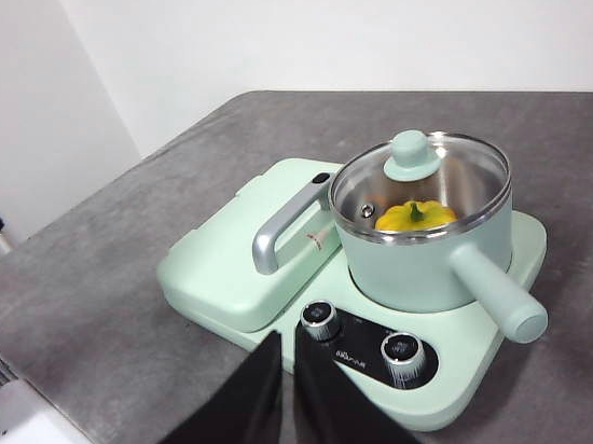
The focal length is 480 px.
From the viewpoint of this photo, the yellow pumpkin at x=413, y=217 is 0.444 m away.
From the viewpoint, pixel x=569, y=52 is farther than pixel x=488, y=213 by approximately 0.352 m.
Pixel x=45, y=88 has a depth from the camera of 1.489 m.
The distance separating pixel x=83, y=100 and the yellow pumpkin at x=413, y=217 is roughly 1.448 m.
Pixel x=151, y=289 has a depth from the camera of 0.667 m.
